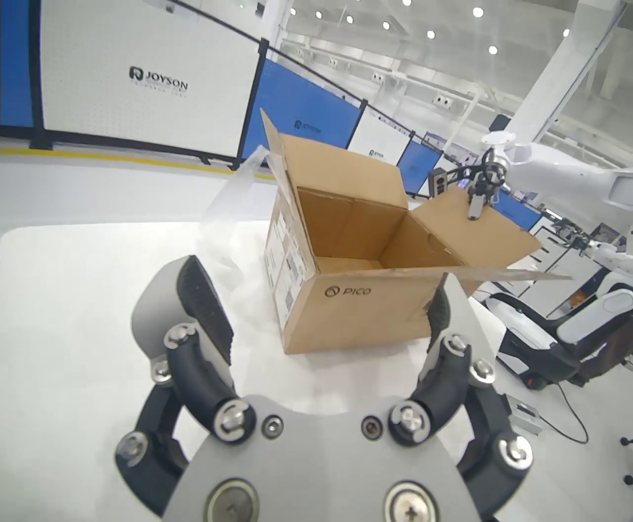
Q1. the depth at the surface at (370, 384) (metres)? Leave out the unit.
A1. 0.37

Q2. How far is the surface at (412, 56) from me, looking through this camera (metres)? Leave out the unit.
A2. 7.32

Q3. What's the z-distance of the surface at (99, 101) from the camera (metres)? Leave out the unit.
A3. 1.54

